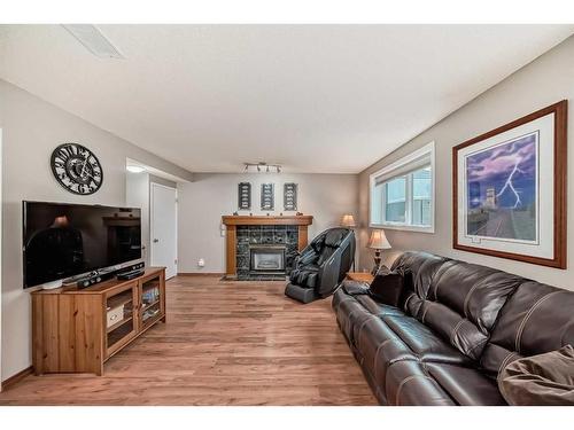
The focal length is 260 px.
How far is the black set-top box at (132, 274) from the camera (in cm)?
255.5
